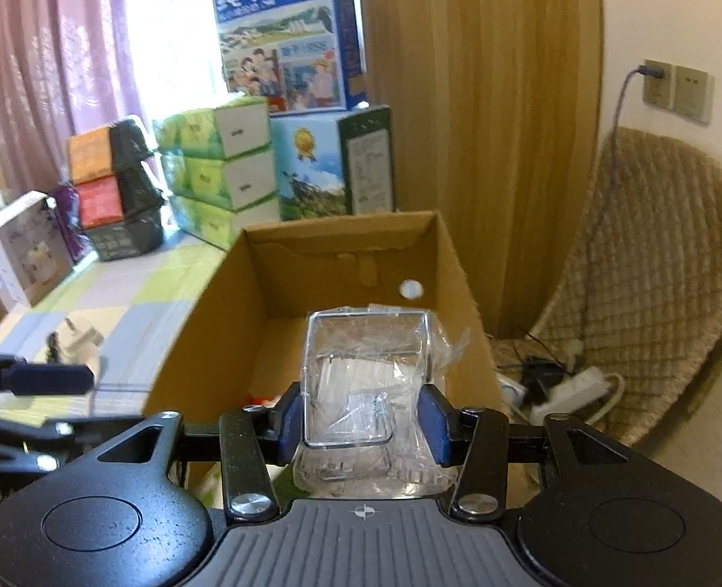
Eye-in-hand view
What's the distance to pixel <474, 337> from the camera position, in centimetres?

25.4cm

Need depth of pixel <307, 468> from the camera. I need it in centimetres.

12.1cm

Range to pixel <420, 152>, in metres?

0.712m

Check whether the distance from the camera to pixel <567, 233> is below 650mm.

no

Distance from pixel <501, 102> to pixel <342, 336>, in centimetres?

69.4cm

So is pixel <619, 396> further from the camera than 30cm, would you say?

yes

